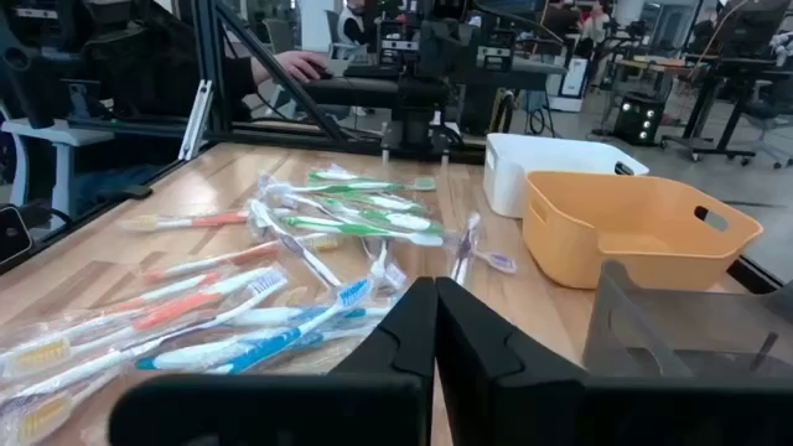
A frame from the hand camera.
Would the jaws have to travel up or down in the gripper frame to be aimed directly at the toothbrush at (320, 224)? In the gripper's frame, pointing straight at the toothbrush at (320, 224) requires the gripper to move down.
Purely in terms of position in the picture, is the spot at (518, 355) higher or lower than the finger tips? In the picture, the spot at (518, 355) appears lower than the finger tips.
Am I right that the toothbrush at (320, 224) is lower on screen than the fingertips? No.
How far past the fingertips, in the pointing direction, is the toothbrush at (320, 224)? For the fingertips to be even with the toothbrush at (320, 224), the arm must advance 0.315 m.
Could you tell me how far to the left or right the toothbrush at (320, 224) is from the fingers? Relative to the jaws, the side-to-side position of the toothbrush at (320, 224) is 0.095 m to the left.
